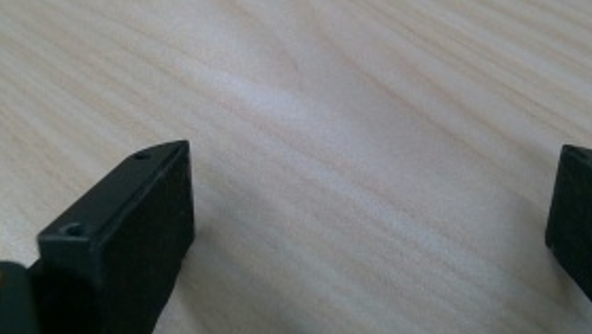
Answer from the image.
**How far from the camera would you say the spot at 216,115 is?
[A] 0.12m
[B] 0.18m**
[A] 0.12m

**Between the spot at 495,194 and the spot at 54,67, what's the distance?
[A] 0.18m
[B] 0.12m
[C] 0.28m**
[B] 0.12m

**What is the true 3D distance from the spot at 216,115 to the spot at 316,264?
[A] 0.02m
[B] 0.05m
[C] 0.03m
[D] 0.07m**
[B] 0.05m

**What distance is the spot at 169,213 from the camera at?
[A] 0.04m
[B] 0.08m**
[B] 0.08m

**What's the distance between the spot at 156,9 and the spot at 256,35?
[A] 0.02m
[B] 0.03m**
[B] 0.03m

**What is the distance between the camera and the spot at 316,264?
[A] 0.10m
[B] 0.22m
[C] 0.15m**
[A] 0.10m

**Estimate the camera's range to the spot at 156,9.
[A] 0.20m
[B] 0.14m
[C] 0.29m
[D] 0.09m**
[B] 0.14m

